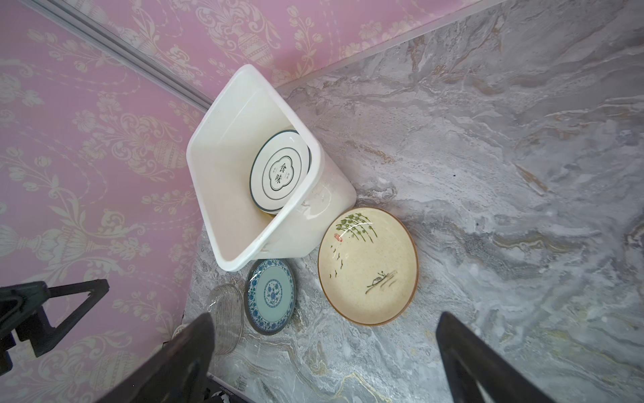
The scene depth at the plastic bin at pixel x=327, y=199 is 36.1 cm.
Of the pair the surface at x=162, y=376 and the surface at x=368, y=230, the one farther out is the surface at x=368, y=230.
Seen from the camera, the surface at x=87, y=91 lies at a depth of 56.2 cm.
The range from the camera to the surface at x=61, y=13 is 51.8 cm.
Measured from the camera, the surface at x=182, y=275 is 72.8 cm away.
For the surface at x=287, y=231 versus the surface at x=261, y=366, closer to the camera is the surface at x=287, y=231.
